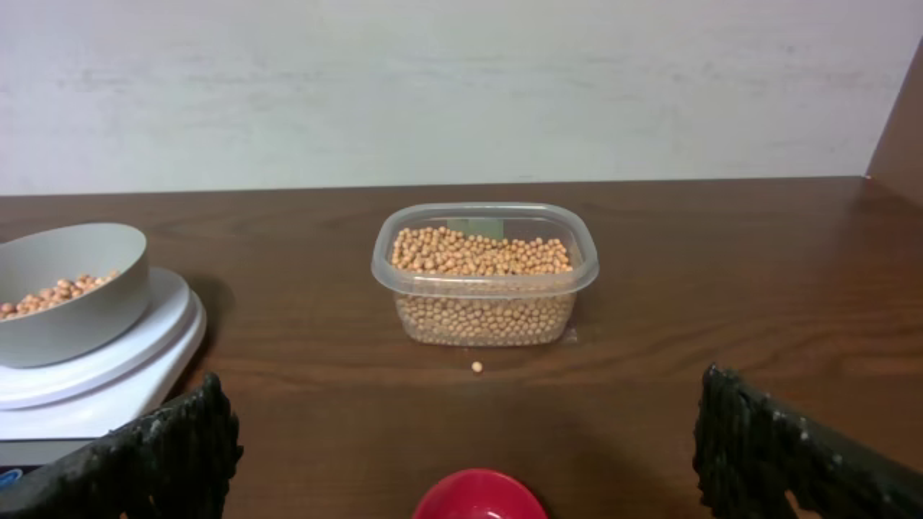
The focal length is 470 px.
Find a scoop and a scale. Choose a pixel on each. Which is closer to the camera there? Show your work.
Scoop: pixel (479, 495), depth ≈ 22.4 cm
Scale: pixel (72, 398), depth ≈ 28.6 cm
Compare the depths: 22.4 < 28.6
Closer: scoop
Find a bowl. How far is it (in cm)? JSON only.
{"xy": [49, 336], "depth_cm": 26.8}
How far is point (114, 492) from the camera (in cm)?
6.7
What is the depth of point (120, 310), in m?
0.30
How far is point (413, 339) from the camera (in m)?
0.36
